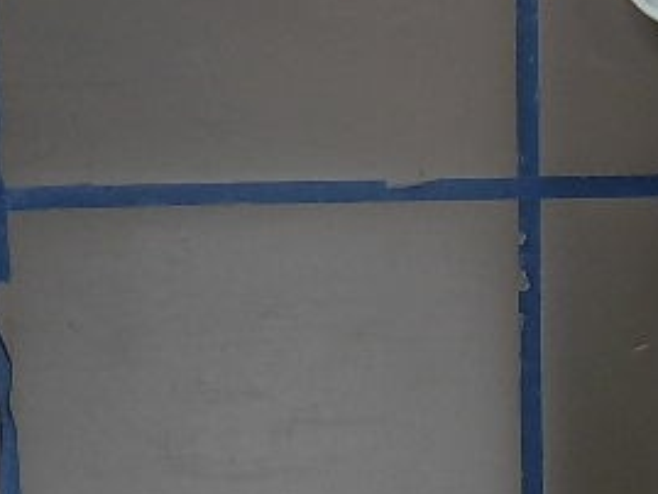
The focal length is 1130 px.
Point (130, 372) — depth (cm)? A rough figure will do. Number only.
54

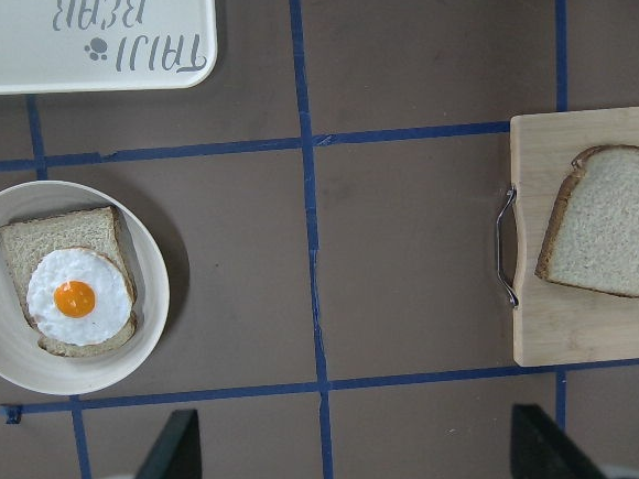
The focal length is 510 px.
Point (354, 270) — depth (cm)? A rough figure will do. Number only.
49

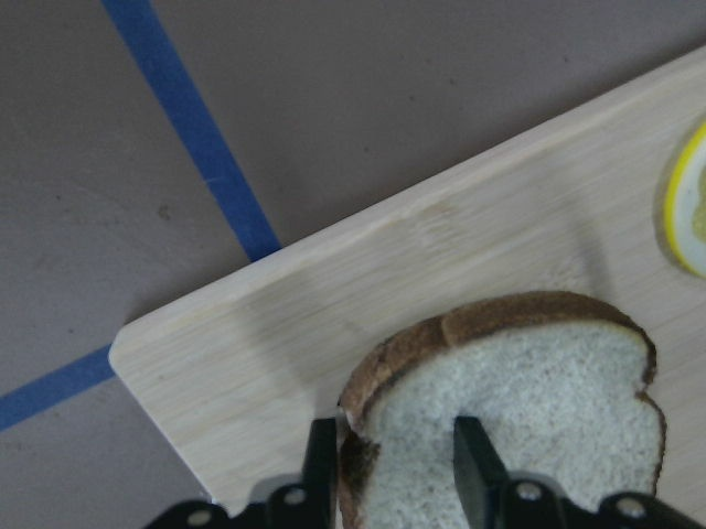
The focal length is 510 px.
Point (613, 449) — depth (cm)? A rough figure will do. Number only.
16

